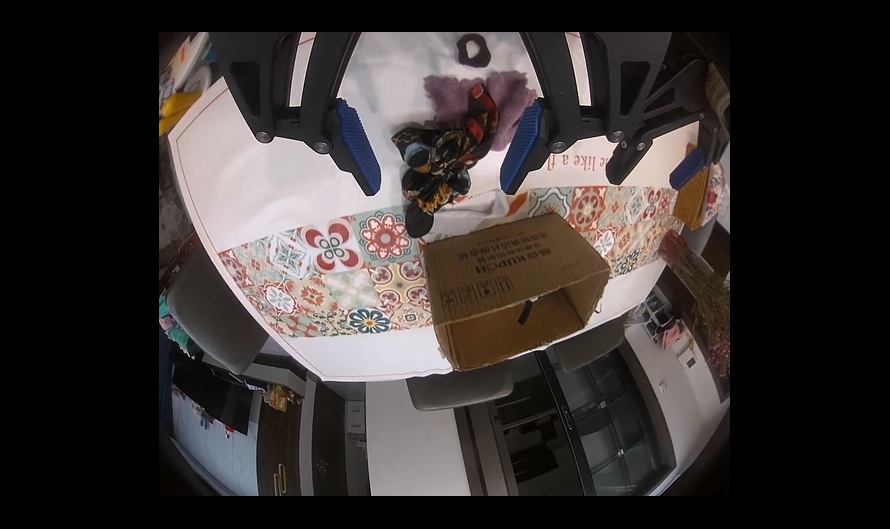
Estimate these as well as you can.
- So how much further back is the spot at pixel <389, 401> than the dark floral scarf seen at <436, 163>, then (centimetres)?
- 100.6 centimeters
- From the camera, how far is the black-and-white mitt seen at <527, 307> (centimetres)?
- 30.8 centimeters
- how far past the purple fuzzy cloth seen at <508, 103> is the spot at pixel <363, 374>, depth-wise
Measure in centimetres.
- 40.0 centimeters
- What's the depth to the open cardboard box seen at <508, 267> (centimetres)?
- 26.2 centimeters
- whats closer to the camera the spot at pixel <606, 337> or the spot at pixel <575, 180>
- the spot at pixel <575, 180>
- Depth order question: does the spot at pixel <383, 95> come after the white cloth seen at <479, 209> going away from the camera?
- no
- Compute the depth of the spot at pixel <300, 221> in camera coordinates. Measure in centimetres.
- 28.7 centimeters
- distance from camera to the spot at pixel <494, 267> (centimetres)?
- 26.5 centimeters
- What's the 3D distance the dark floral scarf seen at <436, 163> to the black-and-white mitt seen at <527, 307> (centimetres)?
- 24.1 centimeters
